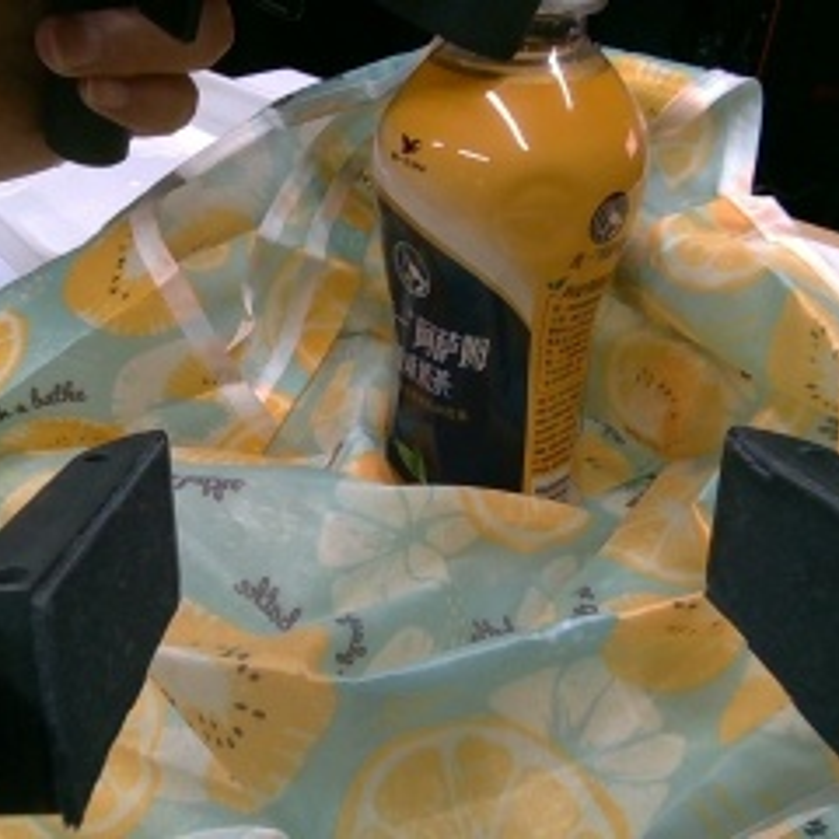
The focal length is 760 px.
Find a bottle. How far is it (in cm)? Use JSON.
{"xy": [508, 145], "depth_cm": 14.9}
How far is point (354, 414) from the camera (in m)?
0.231
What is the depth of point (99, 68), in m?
0.196
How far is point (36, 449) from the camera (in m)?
0.220
